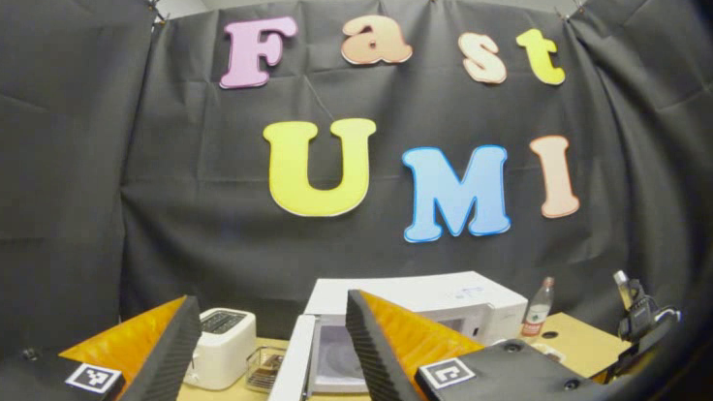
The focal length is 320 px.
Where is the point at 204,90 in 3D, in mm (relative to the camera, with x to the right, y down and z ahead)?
(-529, -445, 940)

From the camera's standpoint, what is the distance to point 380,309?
140 millimetres

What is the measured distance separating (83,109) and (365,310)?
1.04 m

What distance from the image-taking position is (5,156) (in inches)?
14.64

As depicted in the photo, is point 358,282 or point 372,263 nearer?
point 358,282

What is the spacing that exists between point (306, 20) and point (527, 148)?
1013 mm

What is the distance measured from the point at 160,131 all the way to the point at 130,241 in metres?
0.46

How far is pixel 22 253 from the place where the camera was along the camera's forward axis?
0.43 meters

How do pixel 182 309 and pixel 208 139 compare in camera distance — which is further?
pixel 208 139

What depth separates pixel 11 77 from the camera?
1.113 ft

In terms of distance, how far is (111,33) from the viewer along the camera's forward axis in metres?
0.70

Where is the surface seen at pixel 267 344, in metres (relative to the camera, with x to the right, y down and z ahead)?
(-0.234, 0.512, 0.837)

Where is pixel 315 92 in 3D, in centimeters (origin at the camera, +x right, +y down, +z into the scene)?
(-12.6, -40.7, 96.9)

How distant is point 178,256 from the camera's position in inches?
33.34

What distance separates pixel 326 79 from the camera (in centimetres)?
98.2

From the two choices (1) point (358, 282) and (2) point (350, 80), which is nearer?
(1) point (358, 282)

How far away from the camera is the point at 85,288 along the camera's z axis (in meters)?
0.65

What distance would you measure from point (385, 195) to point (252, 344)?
59.7cm

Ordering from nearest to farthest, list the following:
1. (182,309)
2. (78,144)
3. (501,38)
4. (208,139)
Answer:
(182,309) < (78,144) < (208,139) < (501,38)

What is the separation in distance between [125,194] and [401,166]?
0.92 meters

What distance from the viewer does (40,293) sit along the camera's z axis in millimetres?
467

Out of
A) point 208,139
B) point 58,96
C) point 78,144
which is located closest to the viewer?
point 58,96

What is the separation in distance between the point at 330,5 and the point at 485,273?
4.214 feet
